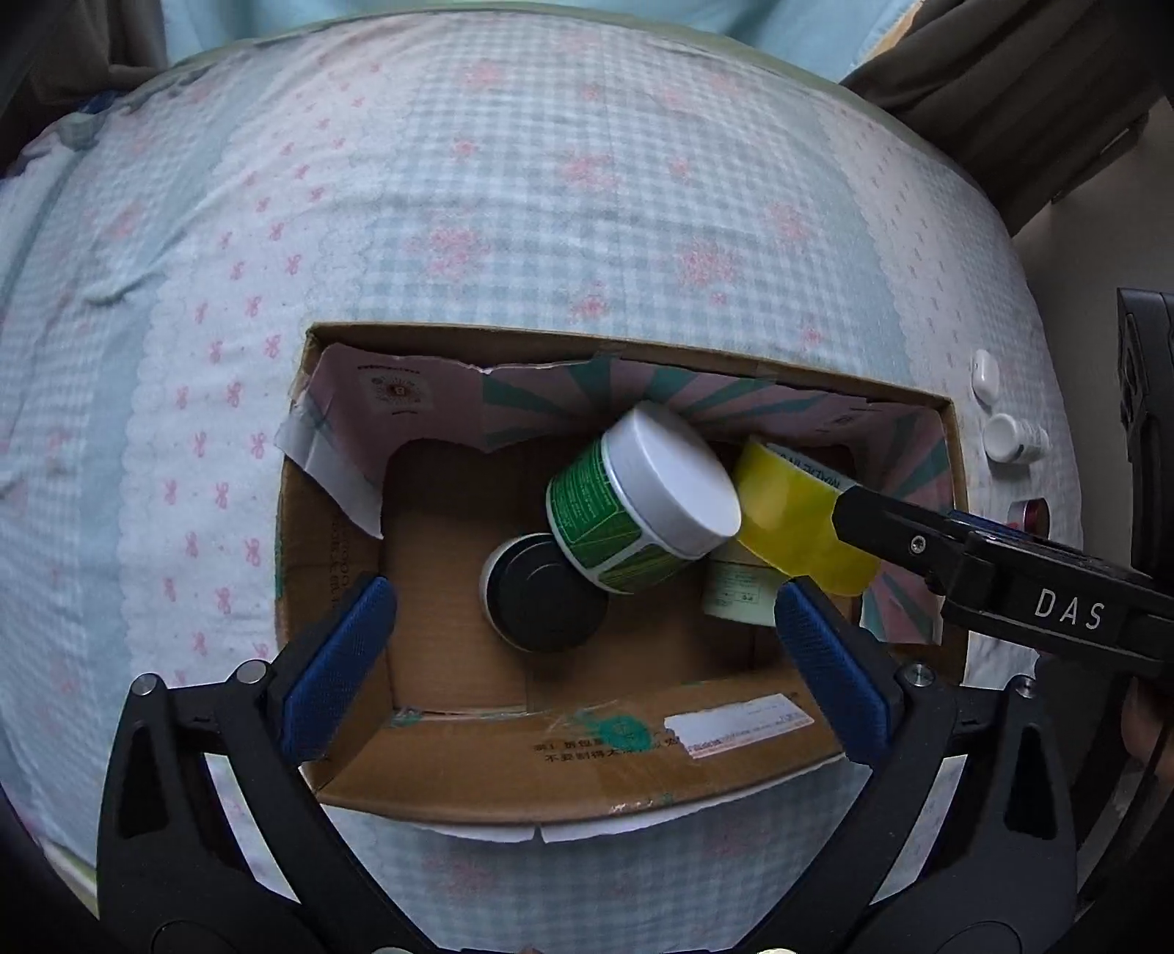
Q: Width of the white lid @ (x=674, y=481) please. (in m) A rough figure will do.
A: I'd put it at 0.07 m.
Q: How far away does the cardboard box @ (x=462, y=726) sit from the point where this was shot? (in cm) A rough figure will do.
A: Maybe 18 cm.
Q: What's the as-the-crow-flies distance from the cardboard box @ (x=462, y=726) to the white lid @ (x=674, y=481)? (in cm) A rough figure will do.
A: I get 15 cm.
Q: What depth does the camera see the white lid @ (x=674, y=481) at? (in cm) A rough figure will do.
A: Looks like 17 cm.
